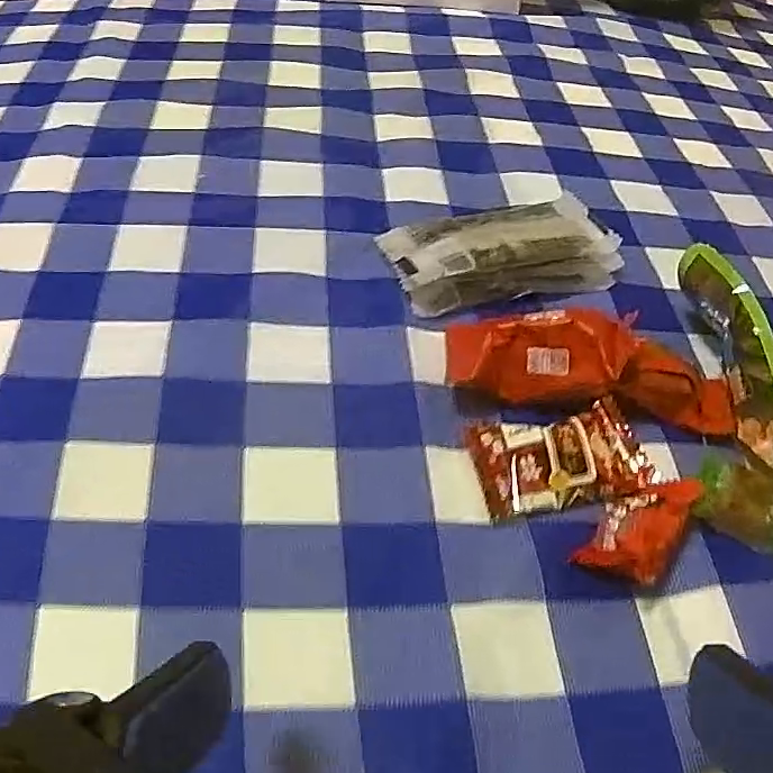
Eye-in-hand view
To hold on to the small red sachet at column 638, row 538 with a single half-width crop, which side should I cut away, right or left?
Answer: left
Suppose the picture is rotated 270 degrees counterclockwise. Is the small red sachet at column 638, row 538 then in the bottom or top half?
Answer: bottom
